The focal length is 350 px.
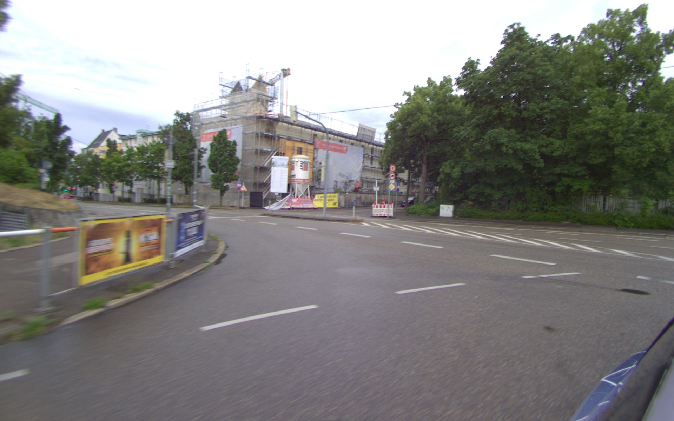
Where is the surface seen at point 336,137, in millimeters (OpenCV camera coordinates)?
(652, -10726, 56537)

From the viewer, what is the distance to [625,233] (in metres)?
17.7

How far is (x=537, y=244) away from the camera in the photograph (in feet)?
37.6

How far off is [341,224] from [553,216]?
17.8 meters

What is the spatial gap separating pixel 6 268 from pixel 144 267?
83.9 inches

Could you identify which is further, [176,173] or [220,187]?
[176,173]

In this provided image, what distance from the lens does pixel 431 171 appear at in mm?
36214

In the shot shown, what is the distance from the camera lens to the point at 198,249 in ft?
29.2

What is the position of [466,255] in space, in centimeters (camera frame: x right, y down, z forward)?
(340, 121, 886)

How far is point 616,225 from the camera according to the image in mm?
22806

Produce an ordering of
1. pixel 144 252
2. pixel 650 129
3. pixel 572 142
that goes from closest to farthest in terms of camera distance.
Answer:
pixel 144 252 < pixel 650 129 < pixel 572 142

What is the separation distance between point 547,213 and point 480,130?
993cm

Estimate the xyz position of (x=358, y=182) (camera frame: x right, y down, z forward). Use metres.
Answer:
(4.58, -3.91, 60.36)

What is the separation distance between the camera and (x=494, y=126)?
1057 inches

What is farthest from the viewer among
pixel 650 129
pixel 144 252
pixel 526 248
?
pixel 650 129

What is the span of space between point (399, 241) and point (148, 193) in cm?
6872

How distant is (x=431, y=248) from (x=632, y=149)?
18650 millimetres

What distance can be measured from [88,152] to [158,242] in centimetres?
9009

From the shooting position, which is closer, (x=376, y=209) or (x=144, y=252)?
(x=144, y=252)

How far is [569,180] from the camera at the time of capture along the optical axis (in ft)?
78.2

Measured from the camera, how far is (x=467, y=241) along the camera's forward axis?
1153 centimetres

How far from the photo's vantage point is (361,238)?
1184 cm

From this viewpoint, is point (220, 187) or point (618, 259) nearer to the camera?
point (618, 259)
